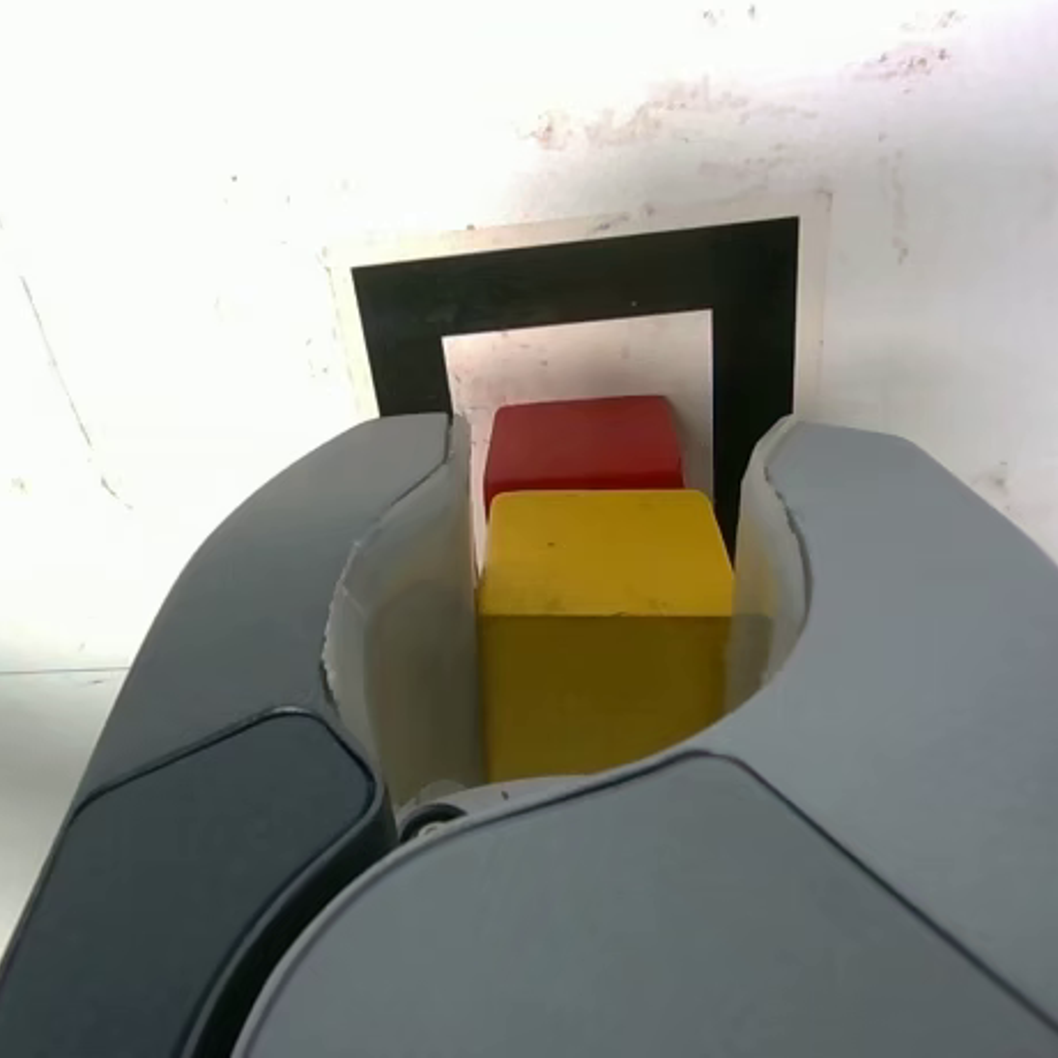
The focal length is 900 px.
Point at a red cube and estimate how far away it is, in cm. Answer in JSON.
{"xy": [583, 442], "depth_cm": 19.2}
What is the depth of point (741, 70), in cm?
17.5
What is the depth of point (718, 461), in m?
0.216
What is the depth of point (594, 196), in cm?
18.9
